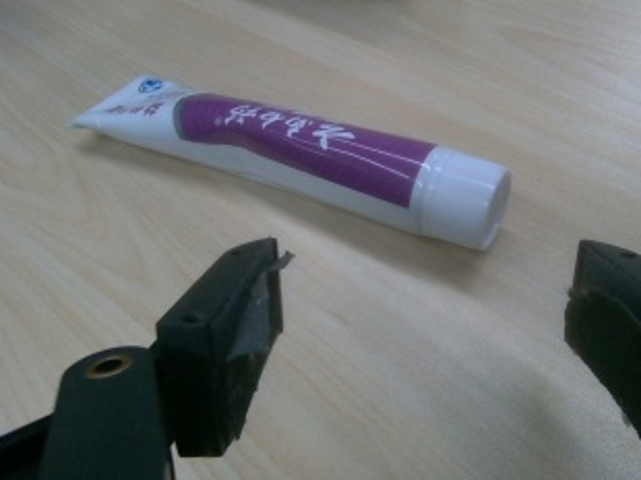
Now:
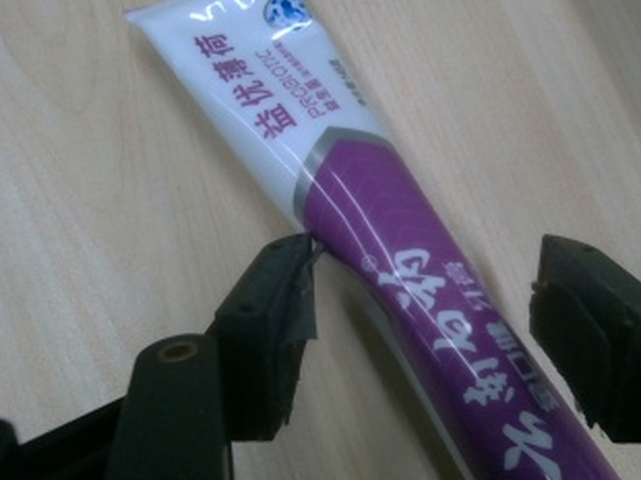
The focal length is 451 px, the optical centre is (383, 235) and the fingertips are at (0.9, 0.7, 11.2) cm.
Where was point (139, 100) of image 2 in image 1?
[89, 168]
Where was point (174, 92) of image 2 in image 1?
[109, 157]
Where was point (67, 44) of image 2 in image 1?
[39, 166]
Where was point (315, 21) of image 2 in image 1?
[165, 81]
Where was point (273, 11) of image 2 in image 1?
[144, 87]
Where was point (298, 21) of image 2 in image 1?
[157, 85]
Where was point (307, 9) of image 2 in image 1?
[160, 79]
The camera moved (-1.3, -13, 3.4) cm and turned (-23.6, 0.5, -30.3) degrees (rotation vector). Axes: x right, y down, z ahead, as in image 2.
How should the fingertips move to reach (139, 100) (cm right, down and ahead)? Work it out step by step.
In image 1: (89, 168)
Lens distortion: small
With the camera's turn undone = (89, 168) rotated by (23.6, -0.5, 30.3) degrees = (157, -233)
Disparity in y = -233 - 100 = -333 px
Pixels from centre = -233 - 235 = -468 px
Depth = (focal length * move down - pixels from centre * move ahead) / disparity = (451 * (-13) - (-468) * 3.4) / (-333) = (-5863 - (-1591.2)) / (-333) = -4271.8 / (-333) = 12.8 cm
Right of the camera = (x - centre x) * depth / focal length = (139 - 383) * 12.8 / 451 = -6.9 cm
Down from the camera = (y - centre y) * depth / focal length = (100 - 235) * 12.8 / 451 = -3.8 cm
From the fingertips = (right, down, depth) - fingertips = (-6.9, -3.8, 12.8) - (0.9, 0.7, 11.2) = (-7.8, -4.5, 1.6) cm
Is that point where the fingertips would close? no
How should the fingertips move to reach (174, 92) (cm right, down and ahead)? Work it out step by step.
In image 1: (109, 157)
Lens distortion: small
With the camera's turn undone = (109, 157) rotated by (23.6, -0.5, 30.3) degrees = (185, -235)
Disparity in y = -235 - 92 = -327 px
Pixels from centre = -235 - 235 = -470 px
Depth = (focal length * move down - pixels from centre * move ahead) / disparity = (451 * (-13) - (-470) * 3.4) / (-327) = (-5863 - (-1598)) / (-327) = -4265 / (-327) = 13.0 cm
Right of the camera = (x - centre x) * depth / focal length = (174 - 383) * 13.0 / 451 = -6.0 cm
Down from the camera = (y - centre y) * depth / focal length = (92 - 235) * 13.0 / 451 = -4.1 cm
From the fingertips = (right, down, depth) - fingertips = (-6.0, -4.1, 13.0) - (0.9, 0.7, 11.2) = (-6.9, -4.8, 1.8) cm
Is that point where the fingertips would close? no
